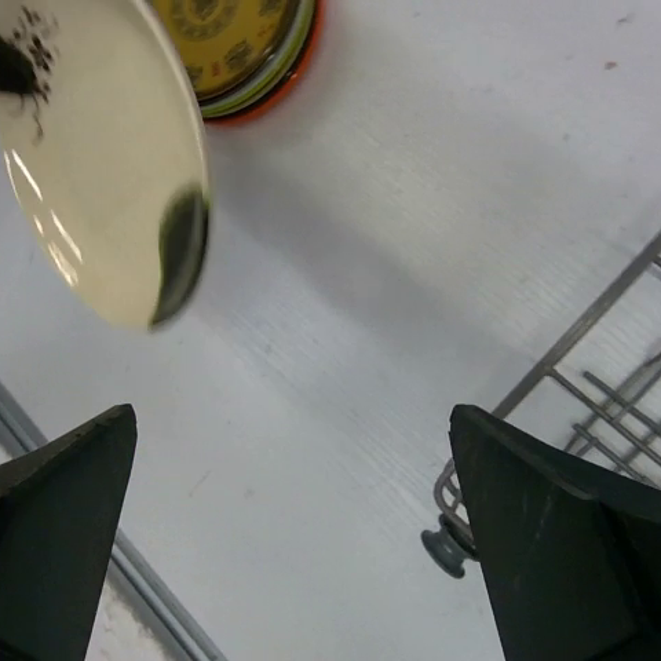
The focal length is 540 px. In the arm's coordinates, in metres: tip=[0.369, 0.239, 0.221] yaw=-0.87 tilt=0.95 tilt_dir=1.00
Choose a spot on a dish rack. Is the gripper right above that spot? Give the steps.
Dish rack: pixel (623, 433)
Going straight down, the gripper lands at: (424, 382)
Gap right in the picture: about 0.115 m
Gap up in the picture: about -0.029 m
Picture right, in the arm's axes = (cos(yaw), sin(yaw)) = (cos(-0.87), sin(-0.87)) = (0.645, -0.764)
Picture up, in the arm's axes = (-sin(yaw), cos(yaw)) = (0.764, 0.645)
Move = gap right * picture right + gap up * picture up = 0.115 * (0.645, -0.764) + (-0.029) * (0.764, 0.645) = (0.052, -0.107) m
Target = tip + move = (0.369, 0.239) + (0.052, -0.107) = (0.421, 0.132) m
Length of the move = sqrt(0.052^2 + (-0.107)^2) = 0.119 m
Lined up (within 0.02 m)? 0.119 >= 0.02, so no
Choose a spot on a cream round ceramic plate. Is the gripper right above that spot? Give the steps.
Cream round ceramic plate: pixel (105, 148)
Going straight down, the gripper lands at: (424, 382)
Gap right in the picture: about -0.109 m
Gap up in the picture: about 0.111 m
Picture right, in the arm's axes = (cos(yaw), sin(yaw)) = (cos(-0.87), sin(-0.87)) = (0.645, -0.764)
Picture up, in the arm's axes = (-sin(yaw), cos(yaw)) = (0.764, 0.645)
Move = gap right * picture right + gap up * picture up = -0.109 * (0.645, -0.764) + 0.111 * (0.764, 0.645) = (0.014, 0.155) m
Target = tip + move = (0.369, 0.239) + (0.014, 0.155) = (0.383, 0.394) m
Length of the move = sqrt(0.014^2 + 0.155^2) = 0.156 m
Lined up (within 0.02 m)? 0.156 >= 0.02, so no
